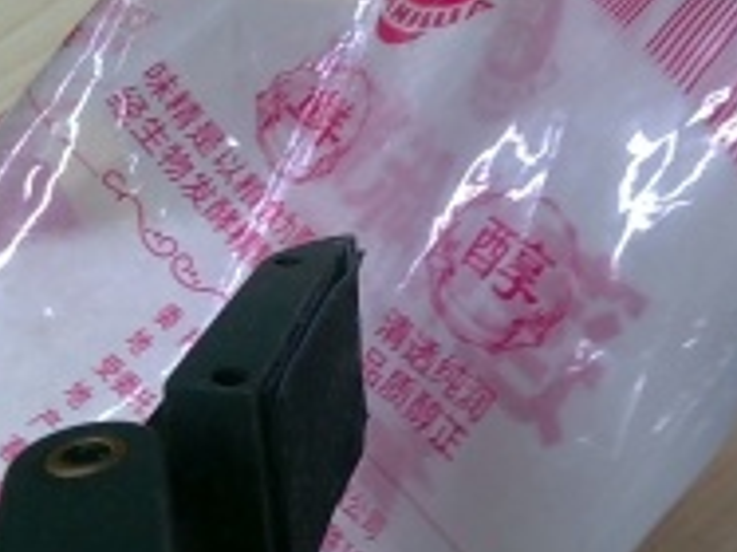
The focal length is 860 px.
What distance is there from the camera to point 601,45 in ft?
0.346

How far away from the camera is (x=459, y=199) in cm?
10.9

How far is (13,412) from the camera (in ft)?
0.397

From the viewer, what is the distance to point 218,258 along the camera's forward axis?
0.126m

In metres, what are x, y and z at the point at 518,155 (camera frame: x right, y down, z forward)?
(0.019, -0.015, 0.106)

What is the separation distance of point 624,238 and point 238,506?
0.050m

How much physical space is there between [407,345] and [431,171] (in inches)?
1.04

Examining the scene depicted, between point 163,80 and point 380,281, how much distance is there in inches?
1.97

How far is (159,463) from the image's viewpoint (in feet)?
0.234

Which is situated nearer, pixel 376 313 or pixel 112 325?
pixel 376 313

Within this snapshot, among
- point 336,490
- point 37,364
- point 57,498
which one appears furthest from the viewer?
point 37,364

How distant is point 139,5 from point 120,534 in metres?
0.091

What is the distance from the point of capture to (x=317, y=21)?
13.5cm

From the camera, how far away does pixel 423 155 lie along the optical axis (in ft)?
0.378

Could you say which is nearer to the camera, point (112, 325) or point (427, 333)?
point (427, 333)

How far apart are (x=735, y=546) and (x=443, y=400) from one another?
54 millimetres

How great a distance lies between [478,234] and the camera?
10.5 cm

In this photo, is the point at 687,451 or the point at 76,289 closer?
the point at 687,451

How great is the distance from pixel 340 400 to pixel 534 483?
0.025 m

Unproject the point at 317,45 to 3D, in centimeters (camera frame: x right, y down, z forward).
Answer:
(-0.7, -3.5, 13.4)

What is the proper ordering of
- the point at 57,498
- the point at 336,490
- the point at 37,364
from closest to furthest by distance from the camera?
the point at 57,498 < the point at 336,490 < the point at 37,364

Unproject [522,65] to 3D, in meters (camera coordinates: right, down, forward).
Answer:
(0.020, -0.028, 0.112)

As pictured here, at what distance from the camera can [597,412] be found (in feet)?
0.303
